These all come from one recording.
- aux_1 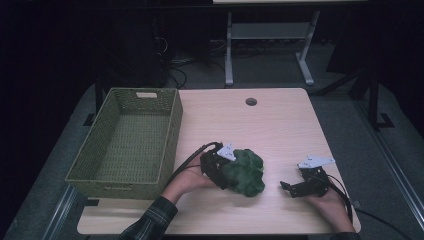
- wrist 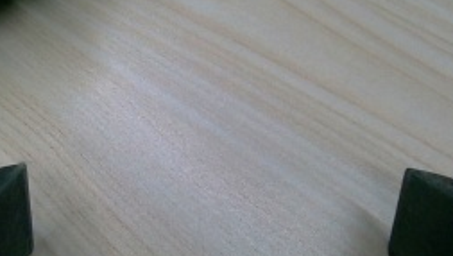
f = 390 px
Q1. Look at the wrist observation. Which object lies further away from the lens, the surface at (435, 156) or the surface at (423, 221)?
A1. surface at (435, 156)

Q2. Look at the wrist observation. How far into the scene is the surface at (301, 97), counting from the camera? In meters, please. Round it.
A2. 0.12

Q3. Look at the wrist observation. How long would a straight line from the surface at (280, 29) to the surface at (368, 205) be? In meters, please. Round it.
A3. 0.07

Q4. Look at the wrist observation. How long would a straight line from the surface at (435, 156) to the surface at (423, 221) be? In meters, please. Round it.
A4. 0.05

